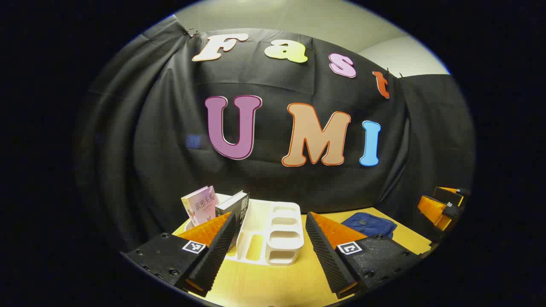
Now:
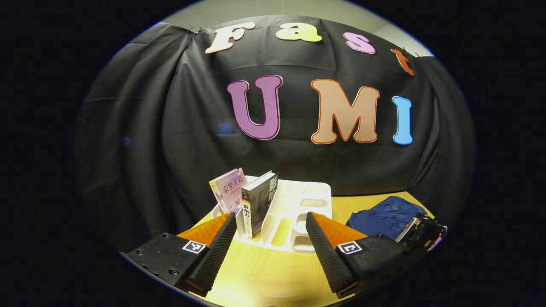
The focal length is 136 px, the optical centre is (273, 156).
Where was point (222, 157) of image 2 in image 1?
[192, 173]
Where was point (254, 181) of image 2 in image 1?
[228, 200]
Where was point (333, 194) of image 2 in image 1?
[302, 212]
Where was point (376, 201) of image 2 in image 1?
[343, 218]
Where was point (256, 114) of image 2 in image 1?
[230, 133]
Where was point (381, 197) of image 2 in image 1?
[347, 213]
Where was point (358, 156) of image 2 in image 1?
[325, 177]
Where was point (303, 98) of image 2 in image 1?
[278, 121]
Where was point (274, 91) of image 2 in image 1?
[252, 112]
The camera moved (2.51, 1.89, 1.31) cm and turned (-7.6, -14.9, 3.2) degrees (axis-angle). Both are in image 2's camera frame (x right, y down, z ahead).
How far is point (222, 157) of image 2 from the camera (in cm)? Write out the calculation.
In image 1: (192, 173)
Lens distortion: too large to triangulate
Depth by eye ≈ 64.2 cm
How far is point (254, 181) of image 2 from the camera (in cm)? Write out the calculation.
In image 1: (228, 200)
Lens distortion: too large to triangulate
Depth by eye ≈ 36.7 cm
